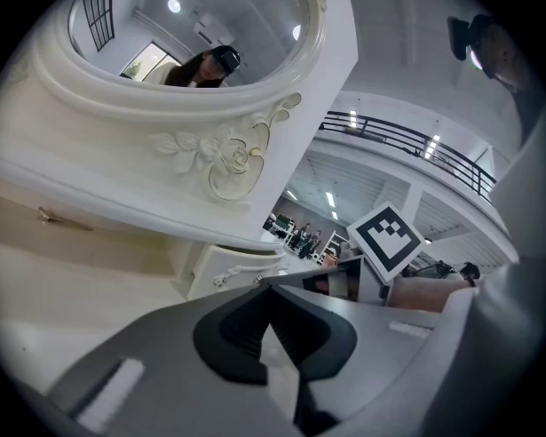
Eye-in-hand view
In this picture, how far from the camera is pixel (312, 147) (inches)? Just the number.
103.2
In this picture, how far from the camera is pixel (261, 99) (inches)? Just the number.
7.9
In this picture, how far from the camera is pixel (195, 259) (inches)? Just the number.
5.9
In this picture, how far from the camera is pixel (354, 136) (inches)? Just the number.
86.0
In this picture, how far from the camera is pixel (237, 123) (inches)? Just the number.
8.1
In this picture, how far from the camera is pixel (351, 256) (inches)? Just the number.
5.1
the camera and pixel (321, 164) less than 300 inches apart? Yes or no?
yes
